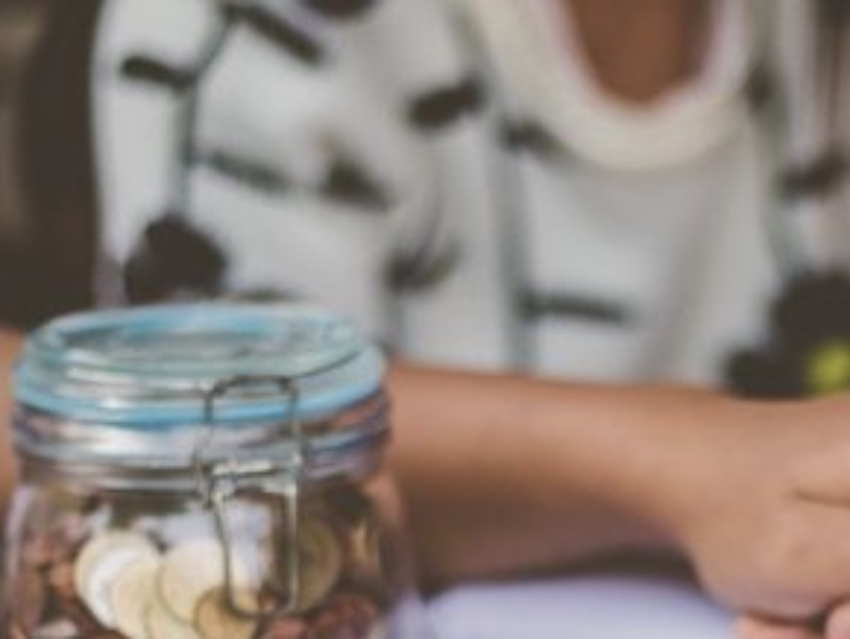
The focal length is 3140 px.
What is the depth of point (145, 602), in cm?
79.4
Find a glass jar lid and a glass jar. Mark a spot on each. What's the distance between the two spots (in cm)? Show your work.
Glass jar lid: pixel (200, 391), depth ≈ 78.9 cm
Glass jar: pixel (206, 514), depth ≈ 79.4 cm
Offset in the image plane ≈ 3.1 cm
Depth offset = 79.4 - 78.9 = 0.5 cm
Straight-line distance = √(offset in the image plane² + depth offset²) = √(3.1² + 0.5²) = 3.1 cm
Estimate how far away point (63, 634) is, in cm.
79.9
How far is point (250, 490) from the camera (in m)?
0.798
